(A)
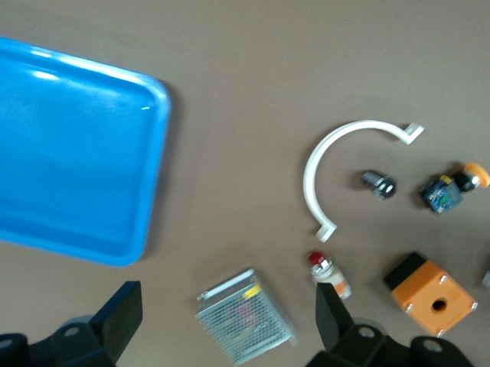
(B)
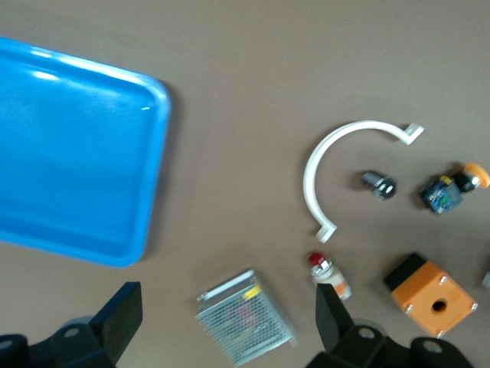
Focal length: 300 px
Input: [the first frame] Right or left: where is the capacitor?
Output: right
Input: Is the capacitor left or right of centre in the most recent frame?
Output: right
